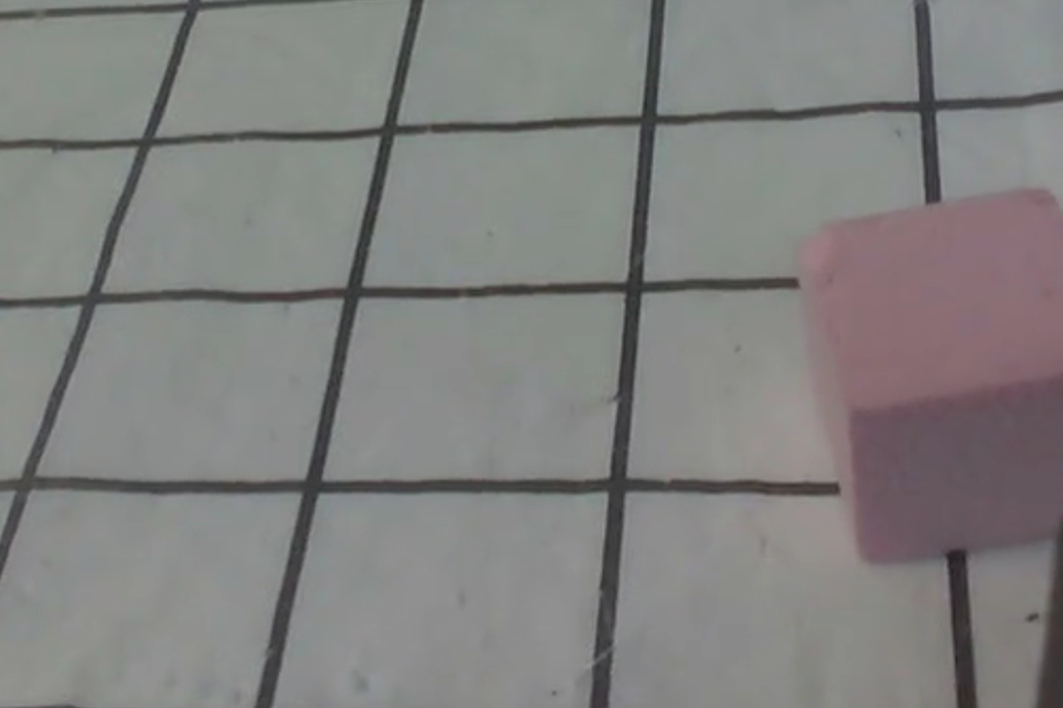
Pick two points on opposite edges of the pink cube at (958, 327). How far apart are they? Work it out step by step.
Real size: about 4.7 cm
Opposite edges: (938, 206), (996, 544)
Size in the image = sqrt((996 - 938)^2 + (544 - 206)^2) = 343 px
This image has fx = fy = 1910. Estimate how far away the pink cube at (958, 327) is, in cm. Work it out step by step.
Distance = focal length * real size / size in the image = 1910 * 4.7 / 343 = 26.2 cm
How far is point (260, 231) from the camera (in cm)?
34.3
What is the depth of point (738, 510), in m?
0.281
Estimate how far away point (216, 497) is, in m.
0.302
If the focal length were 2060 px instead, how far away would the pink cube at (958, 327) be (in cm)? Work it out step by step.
Distance = focal length * real size / size in the image = 2060 * 4.7 / 343 = 28.2 cm
